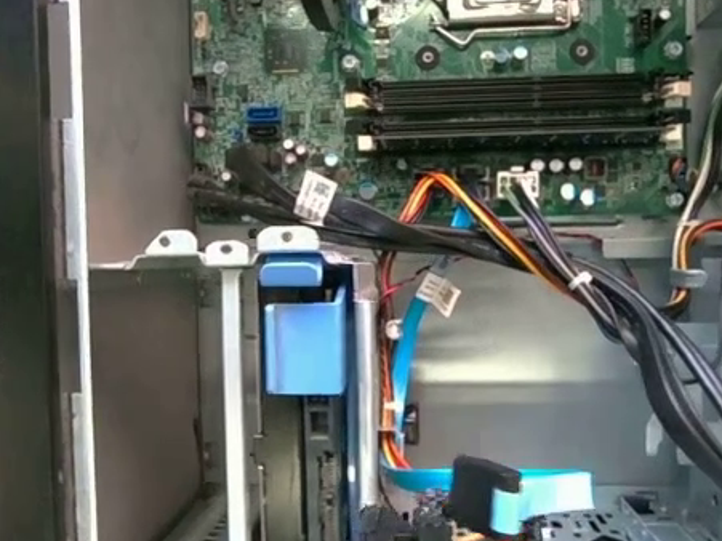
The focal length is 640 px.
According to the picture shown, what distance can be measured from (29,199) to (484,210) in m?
0.171

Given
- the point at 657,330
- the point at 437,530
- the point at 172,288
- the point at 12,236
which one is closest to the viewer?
the point at 437,530

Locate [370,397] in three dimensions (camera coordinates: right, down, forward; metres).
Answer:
(0.003, 0.039, 0.193)

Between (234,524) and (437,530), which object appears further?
(234,524)

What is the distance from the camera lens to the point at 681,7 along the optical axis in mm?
305

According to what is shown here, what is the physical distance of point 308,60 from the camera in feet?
1.048

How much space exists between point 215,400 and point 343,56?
0.191 metres

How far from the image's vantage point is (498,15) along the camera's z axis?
0.307m

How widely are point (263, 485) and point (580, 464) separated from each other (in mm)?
205

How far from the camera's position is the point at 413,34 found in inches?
12.41

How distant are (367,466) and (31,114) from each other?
5.38 inches

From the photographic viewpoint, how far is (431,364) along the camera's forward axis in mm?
335

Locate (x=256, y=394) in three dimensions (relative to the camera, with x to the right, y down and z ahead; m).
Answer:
(-0.031, 0.037, 0.186)

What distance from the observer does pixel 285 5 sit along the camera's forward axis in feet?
1.051

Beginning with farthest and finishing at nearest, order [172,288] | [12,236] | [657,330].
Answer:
1. [172,288]
2. [657,330]
3. [12,236]

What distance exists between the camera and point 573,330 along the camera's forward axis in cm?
32.9

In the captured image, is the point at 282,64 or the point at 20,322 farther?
the point at 282,64

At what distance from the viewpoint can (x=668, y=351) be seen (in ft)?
0.762

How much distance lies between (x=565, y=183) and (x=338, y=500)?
19.5 centimetres

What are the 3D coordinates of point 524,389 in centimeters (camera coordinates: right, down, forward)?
(8.5, 6.3, 33.1)

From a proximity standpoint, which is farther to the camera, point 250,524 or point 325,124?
point 325,124

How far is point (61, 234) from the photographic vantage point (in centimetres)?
17.4

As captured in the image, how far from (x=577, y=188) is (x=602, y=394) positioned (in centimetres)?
10.8
